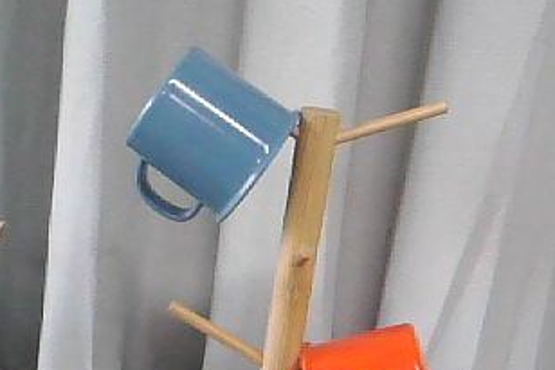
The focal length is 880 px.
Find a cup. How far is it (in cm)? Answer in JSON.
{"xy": [209, 130], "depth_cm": 44.5}
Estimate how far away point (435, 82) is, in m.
0.62
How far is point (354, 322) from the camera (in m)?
0.70
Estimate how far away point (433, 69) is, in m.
0.62
